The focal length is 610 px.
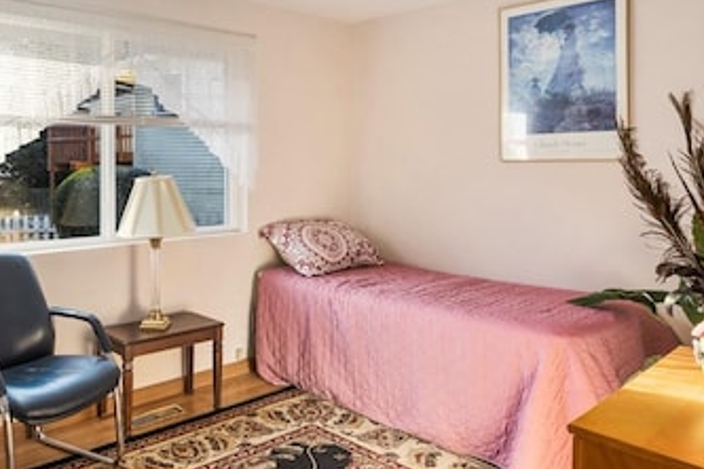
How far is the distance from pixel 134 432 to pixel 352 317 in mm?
1238

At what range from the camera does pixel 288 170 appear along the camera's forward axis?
13.2 ft

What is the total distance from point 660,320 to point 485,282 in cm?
83

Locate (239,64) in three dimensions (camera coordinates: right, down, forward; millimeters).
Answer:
(-679, -1029, 3575)

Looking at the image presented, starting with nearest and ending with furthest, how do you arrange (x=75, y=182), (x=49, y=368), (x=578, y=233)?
(x=49, y=368)
(x=75, y=182)
(x=578, y=233)

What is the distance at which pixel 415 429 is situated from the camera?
3.17m

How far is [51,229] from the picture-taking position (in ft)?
9.64

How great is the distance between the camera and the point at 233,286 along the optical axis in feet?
12.3

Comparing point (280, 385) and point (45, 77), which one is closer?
point (45, 77)

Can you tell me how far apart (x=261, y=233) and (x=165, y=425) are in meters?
1.31

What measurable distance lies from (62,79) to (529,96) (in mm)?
2538

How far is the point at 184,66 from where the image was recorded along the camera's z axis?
10.8 feet

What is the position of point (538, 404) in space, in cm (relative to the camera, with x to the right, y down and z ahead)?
(70, 66, 273)

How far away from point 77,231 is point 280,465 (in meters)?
1.52

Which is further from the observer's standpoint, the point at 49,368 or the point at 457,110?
the point at 457,110

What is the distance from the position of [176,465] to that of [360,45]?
3.00m

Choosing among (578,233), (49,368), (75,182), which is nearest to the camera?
(49,368)

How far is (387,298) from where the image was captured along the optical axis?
10.8 ft

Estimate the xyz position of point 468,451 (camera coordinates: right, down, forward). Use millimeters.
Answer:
(476, 939, 2996)

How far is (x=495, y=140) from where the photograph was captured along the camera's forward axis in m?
3.80

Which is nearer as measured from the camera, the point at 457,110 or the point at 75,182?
the point at 75,182

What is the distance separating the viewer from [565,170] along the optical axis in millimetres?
3579

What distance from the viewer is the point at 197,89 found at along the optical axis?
3.38 m
